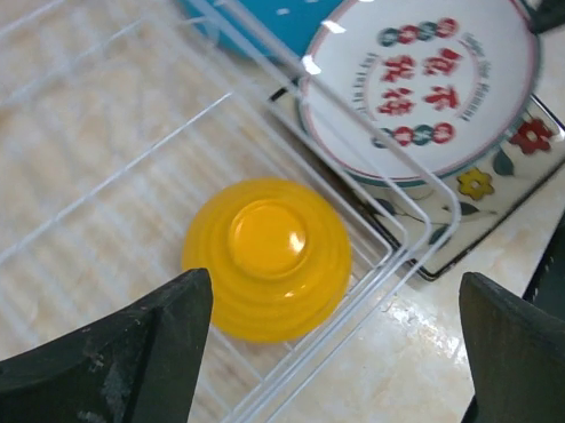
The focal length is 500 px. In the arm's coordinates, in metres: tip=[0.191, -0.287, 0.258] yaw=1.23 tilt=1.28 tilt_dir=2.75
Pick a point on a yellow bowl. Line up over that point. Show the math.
Yellow bowl: at (268, 241)
Going straight down, the gripper lands at: (286, 374)
Gap right in the picture ≈ -0.019 m
Gap up in the picture ≈ 0.077 m
Picture right, in the arm's axes = (cos(yaw), sin(yaw)) = (cos(1.23), sin(1.23)) = (0.334, 0.942)
Picture up, in the arm's axes = (-sin(yaw), cos(yaw)) = (-0.942, 0.334)
Move = gap right * picture right + gap up * picture up = -0.019 * (0.334, 0.942) + 0.077 * (-0.942, 0.334) = (-0.079, 0.008) m
Goal = tip + move = (0.191, -0.287) + (-0.079, 0.008) = (0.112, -0.279) m
Length of the move = sqrt((-0.079)^2 + 0.008^2) = 0.079 m
Already lined up (within 0.02 m)? 0.079 >= 0.02, so no
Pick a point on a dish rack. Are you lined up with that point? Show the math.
Dish rack: at (52, 113)
Going straight down, the gripper lands at: (286, 374)
Gap right in the picture ≈ -0.207 m
Gap up in the picture ≈ 0.210 m
Picture right, in the arm's axes = (cos(yaw), sin(yaw)) = (cos(1.23), sin(1.23)) = (0.334, 0.942)
Picture up, in the arm's axes = (-sin(yaw), cos(yaw)) = (-0.942, 0.334)
Move = gap right * picture right + gap up * picture up = -0.207 * (0.334, 0.942) + 0.210 * (-0.942, 0.334) = (-0.267, -0.125) m
Goal = tip + move = (0.191, -0.287) + (-0.267, -0.125) = (-0.076, -0.412) m
Length of the move = sqrt((-0.267)^2 + (-0.125)^2) = 0.295 m
Lined up (within 0.02 m)? 0.295 >= 0.02, so no
